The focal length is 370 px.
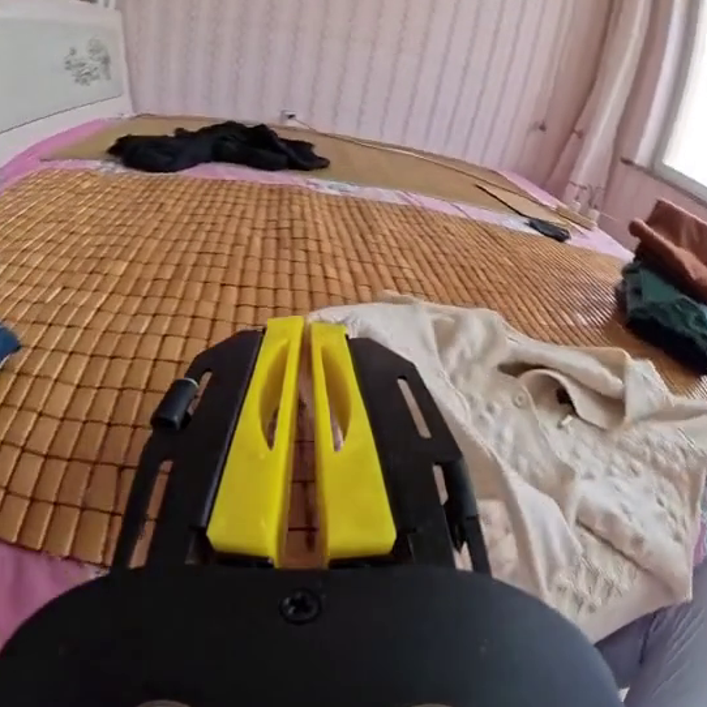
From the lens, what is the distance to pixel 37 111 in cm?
79.5

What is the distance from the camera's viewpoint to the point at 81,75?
100.3cm

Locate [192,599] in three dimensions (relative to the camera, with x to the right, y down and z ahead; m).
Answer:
(-0.024, 0.040, 0.047)

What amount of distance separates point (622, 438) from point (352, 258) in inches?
22.34

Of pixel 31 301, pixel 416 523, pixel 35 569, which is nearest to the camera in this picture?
pixel 416 523

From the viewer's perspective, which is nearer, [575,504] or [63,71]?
[575,504]

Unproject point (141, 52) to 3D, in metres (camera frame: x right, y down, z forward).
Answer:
(-1.158, -1.673, 1.377)

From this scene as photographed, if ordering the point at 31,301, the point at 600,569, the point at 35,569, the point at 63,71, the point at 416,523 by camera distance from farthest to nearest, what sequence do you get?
the point at 63,71, the point at 31,301, the point at 600,569, the point at 35,569, the point at 416,523

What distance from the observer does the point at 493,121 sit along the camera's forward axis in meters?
2.07

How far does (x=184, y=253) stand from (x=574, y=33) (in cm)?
292.5

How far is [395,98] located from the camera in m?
1.89

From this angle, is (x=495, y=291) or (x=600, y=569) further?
(x=495, y=291)

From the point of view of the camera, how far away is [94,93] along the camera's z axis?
115.7 centimetres

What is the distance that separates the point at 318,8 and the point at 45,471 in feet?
7.65

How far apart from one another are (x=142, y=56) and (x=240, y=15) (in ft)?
2.00

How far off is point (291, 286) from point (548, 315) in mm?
551

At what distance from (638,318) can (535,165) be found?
209.3cm

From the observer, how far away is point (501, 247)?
3.225 ft

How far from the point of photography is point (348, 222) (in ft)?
2.80

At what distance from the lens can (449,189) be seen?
54.93 inches

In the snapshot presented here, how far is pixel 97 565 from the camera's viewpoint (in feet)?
0.72

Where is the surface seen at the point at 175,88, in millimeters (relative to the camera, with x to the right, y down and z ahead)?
(-994, -1508, 1577)

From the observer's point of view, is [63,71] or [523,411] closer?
[523,411]
